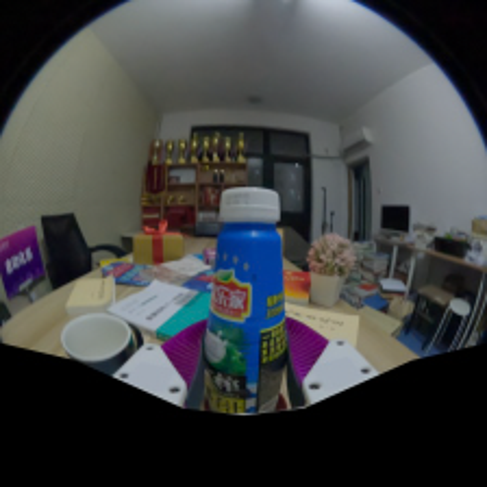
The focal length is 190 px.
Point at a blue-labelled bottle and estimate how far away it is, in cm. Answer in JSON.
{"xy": [246, 346], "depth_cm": 8.8}
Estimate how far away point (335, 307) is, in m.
0.398
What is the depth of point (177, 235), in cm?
72.5
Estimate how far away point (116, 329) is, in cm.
13.5
